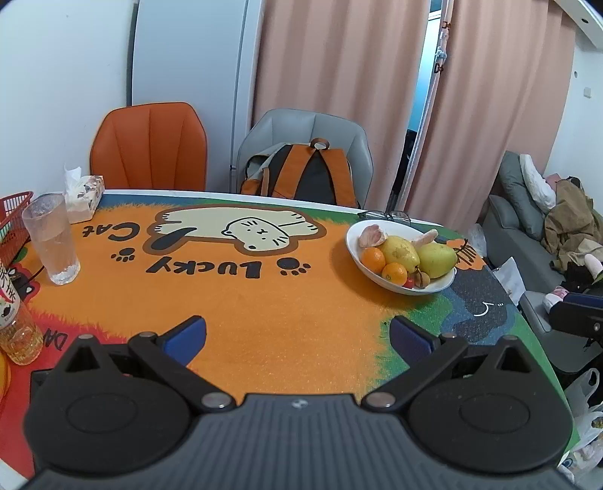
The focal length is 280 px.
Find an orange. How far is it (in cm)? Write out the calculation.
Location: (371, 257)
Edges: (362, 251), (384, 266)
Apparent size = sqrt((384 - 362)^2 + (266 - 251)^2) = 27 px
True size: about 4.2 cm
Depth = focal length * true size / apparent size = 280 * 4.2 / 27 = 43.6 cm
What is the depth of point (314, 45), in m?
1.246
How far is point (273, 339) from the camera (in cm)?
32.9
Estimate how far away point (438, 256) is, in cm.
42.7
